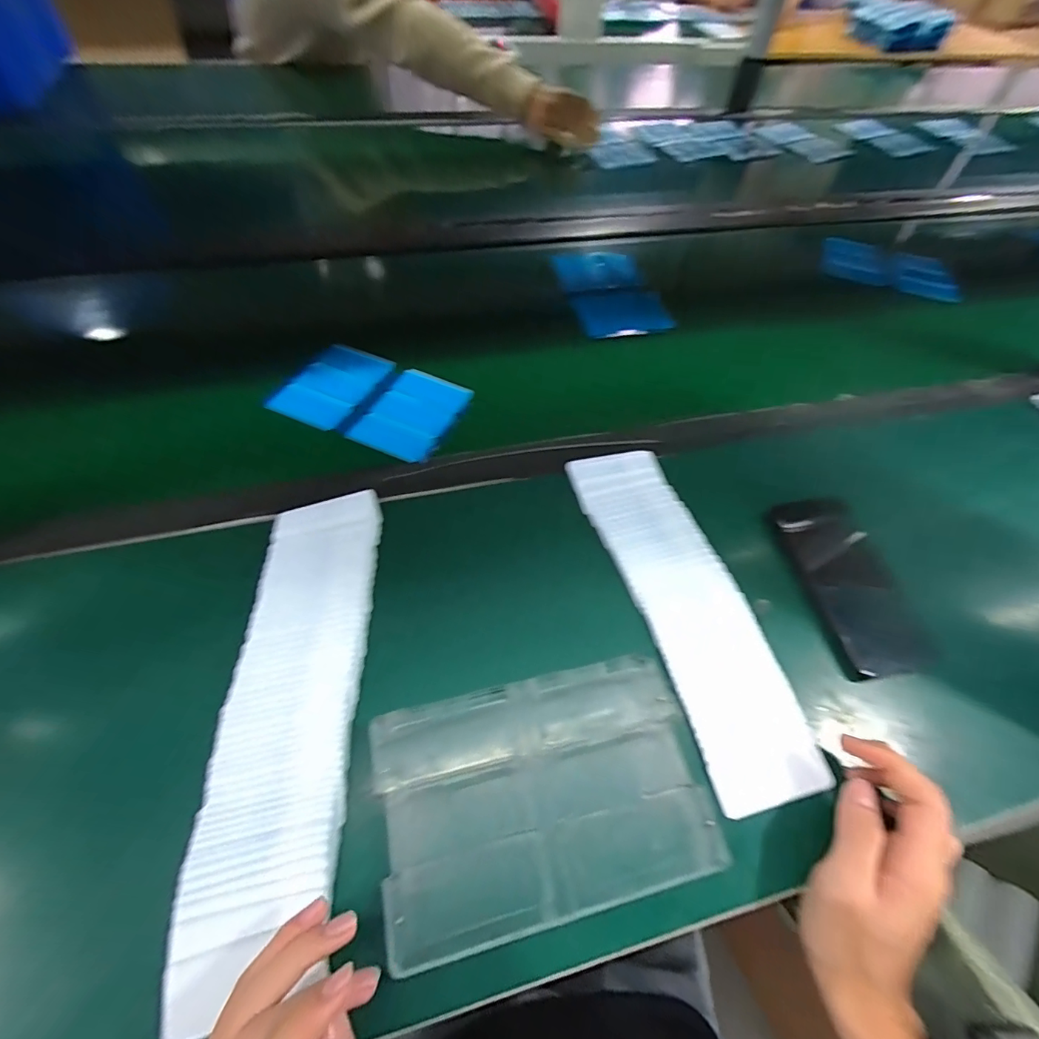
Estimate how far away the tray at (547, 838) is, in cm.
30.1
